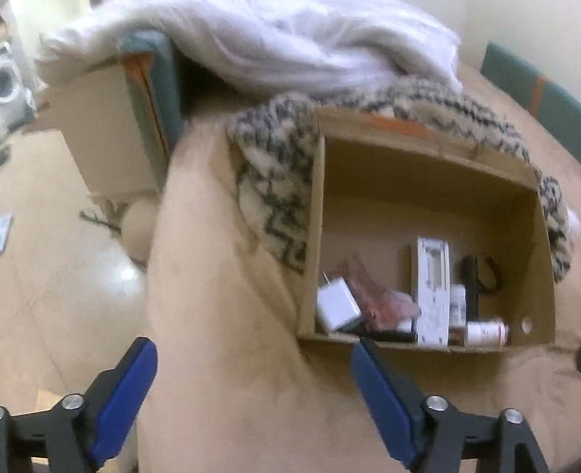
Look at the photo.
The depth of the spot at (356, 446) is 22.1 centimetres.
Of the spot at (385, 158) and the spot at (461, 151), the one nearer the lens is the spot at (385, 158).
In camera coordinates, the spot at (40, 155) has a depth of 128.2 centimetres.
